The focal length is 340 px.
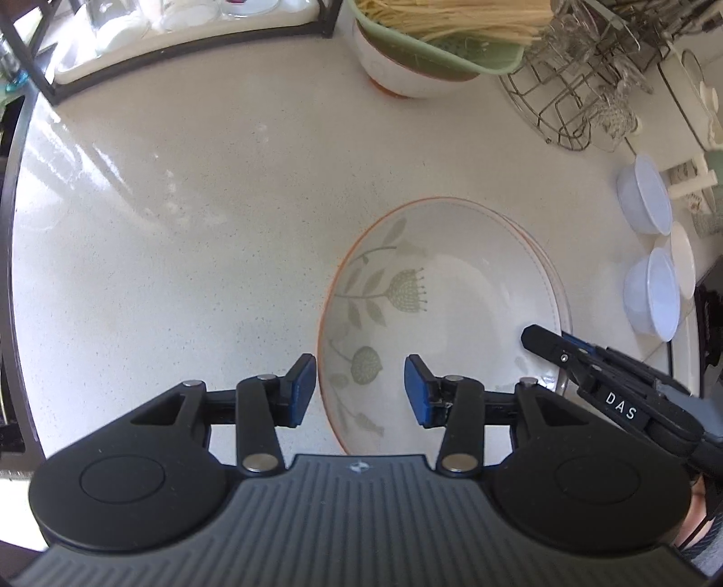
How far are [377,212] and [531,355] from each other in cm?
15.5

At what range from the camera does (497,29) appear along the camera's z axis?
17.9cm

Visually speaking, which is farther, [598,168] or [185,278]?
[598,168]

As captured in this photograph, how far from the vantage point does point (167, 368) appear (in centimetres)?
19.4

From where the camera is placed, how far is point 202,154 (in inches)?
8.69

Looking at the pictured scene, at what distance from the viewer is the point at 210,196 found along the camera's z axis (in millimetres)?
218

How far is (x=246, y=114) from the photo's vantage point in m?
0.234

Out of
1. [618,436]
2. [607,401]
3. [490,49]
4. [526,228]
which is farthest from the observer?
[526,228]

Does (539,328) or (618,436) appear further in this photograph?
(539,328)

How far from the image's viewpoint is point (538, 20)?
161 mm

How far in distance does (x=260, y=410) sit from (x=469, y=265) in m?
0.181

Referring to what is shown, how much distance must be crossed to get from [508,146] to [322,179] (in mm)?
197

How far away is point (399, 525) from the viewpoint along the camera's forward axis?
4.4 cm

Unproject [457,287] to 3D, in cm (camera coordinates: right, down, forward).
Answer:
(6.6, 0.2, 22.8)

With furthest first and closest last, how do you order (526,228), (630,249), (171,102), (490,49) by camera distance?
(630,249), (526,228), (171,102), (490,49)

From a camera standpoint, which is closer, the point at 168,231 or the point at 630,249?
the point at 168,231

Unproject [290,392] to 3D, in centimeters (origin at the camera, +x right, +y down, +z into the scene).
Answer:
(-2.2, 3.4, 10.1)

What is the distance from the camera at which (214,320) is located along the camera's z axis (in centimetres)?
20.8

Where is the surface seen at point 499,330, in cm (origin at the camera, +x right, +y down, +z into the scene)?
(9.8, 3.3, 22.5)

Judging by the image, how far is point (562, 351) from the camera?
0.642 feet

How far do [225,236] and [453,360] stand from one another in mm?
178

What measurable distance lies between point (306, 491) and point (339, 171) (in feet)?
0.757

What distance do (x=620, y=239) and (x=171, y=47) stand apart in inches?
21.37
